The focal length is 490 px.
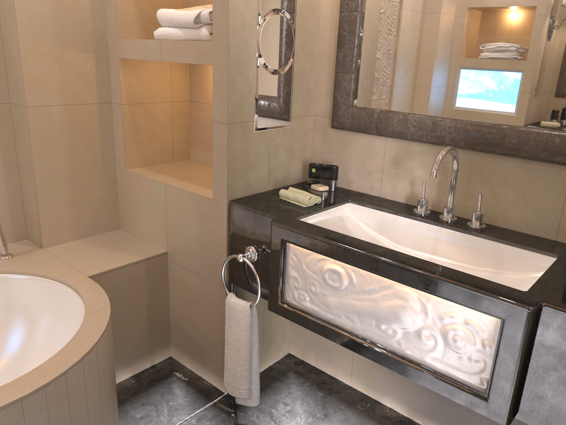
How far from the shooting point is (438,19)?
1641mm

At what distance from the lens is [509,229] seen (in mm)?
1643

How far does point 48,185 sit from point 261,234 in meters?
0.99

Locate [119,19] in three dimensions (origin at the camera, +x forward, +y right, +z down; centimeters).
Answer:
(205, -69, -81)

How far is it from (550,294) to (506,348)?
0.17m

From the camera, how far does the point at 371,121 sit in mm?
1866

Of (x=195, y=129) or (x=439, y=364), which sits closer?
(x=439, y=364)

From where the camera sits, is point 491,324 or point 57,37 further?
point 57,37

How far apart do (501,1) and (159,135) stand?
60.4 inches

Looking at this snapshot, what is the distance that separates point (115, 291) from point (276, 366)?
2.66 feet

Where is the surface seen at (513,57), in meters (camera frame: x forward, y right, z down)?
(1.51, 0.71, -0.48)

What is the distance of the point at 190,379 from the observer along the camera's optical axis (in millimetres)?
2154

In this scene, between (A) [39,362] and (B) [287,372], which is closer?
(A) [39,362]

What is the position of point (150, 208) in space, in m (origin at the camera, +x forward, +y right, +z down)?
(2.17, -0.59, -0.02)

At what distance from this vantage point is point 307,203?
1.78 m

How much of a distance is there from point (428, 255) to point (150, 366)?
1.35 metres

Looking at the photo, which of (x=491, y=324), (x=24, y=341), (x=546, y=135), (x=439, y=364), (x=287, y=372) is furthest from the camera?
(x=287, y=372)

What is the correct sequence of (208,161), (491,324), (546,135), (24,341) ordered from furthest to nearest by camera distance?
(208,161) > (24,341) > (546,135) > (491,324)

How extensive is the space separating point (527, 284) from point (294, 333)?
3.86 ft

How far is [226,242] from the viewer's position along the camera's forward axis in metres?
1.87

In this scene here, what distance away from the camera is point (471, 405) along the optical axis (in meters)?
1.27

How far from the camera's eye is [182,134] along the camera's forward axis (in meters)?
2.44

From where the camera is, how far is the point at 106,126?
86.8 inches
